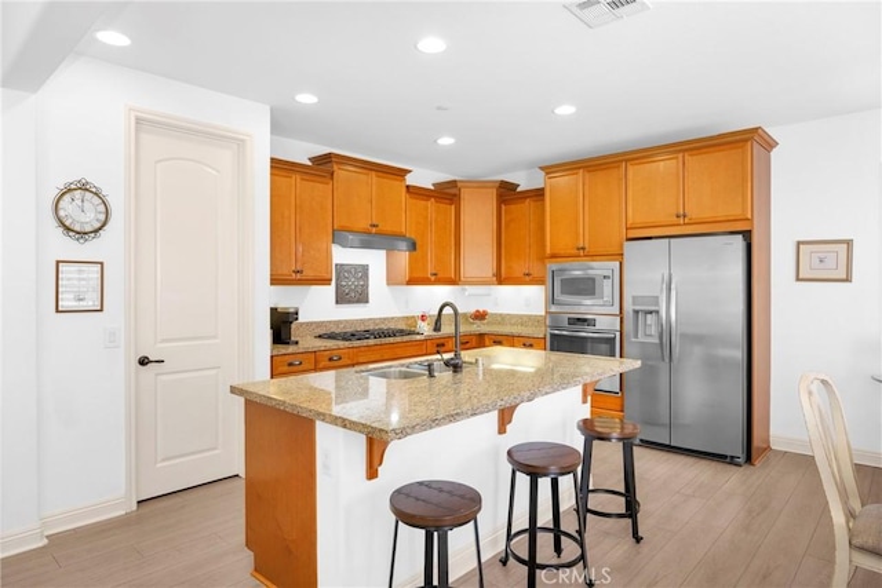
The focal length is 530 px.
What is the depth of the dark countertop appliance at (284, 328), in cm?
429.7
